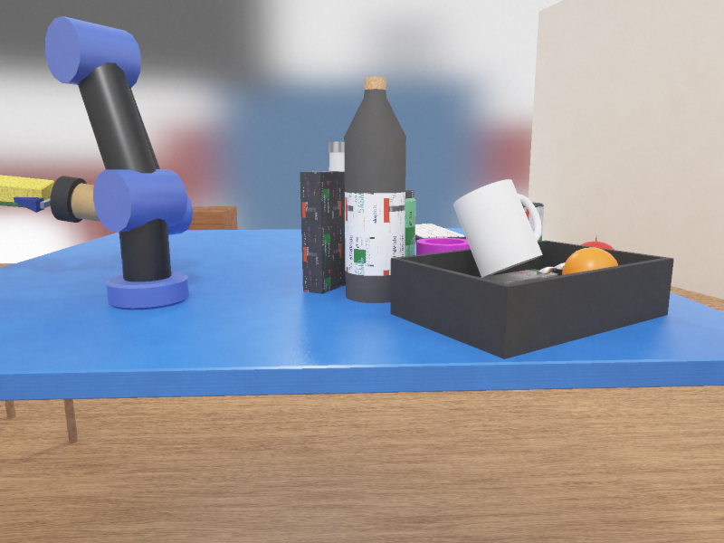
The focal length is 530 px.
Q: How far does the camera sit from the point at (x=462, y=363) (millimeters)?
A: 529 mm
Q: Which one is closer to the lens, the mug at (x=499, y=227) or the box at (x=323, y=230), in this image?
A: the mug
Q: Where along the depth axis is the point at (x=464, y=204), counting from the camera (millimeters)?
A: 683 mm
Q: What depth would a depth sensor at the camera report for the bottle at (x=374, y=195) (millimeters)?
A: 729 mm
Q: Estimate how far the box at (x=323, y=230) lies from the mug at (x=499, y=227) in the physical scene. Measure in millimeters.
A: 267 mm
